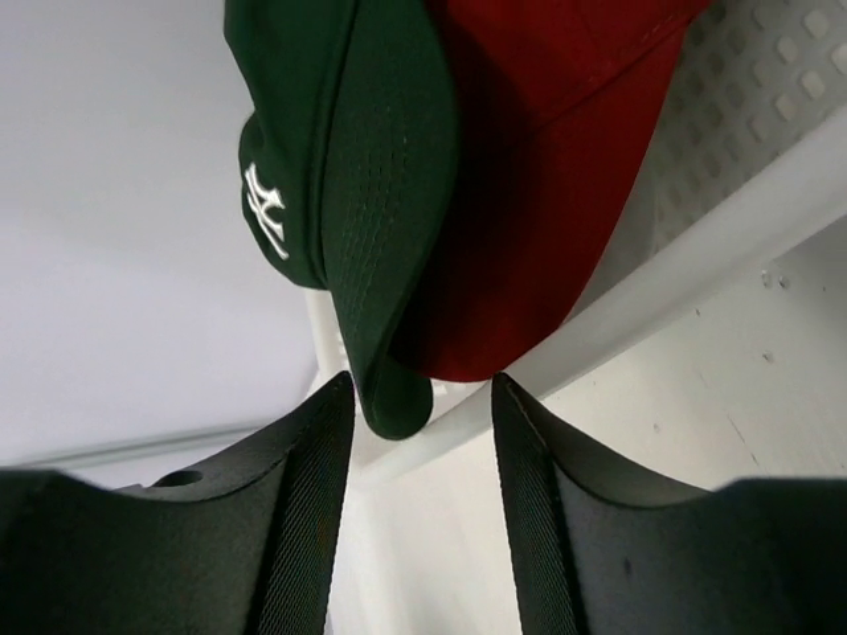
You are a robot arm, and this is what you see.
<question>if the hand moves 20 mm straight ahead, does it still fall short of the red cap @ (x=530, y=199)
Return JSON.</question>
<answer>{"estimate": true}</answer>
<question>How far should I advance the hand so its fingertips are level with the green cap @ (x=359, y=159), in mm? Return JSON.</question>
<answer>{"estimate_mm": 47}</answer>
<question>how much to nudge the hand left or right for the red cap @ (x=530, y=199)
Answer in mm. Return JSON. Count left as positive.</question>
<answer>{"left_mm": -33}</answer>
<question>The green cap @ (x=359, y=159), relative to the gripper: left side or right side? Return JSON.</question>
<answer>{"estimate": "left"}</answer>
